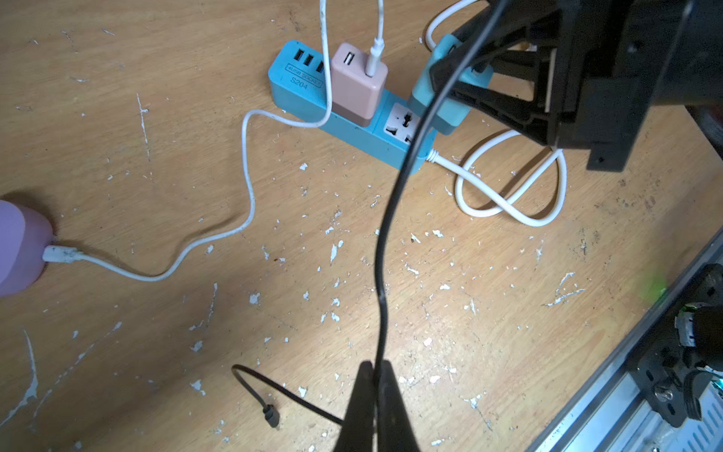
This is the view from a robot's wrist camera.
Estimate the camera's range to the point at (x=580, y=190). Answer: 12.0 inches
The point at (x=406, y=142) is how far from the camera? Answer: 9.1 inches
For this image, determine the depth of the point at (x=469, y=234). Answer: 10.2 inches
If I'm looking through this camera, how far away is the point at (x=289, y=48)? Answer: 8.9 inches
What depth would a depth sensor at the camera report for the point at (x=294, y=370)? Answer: 7.9 inches
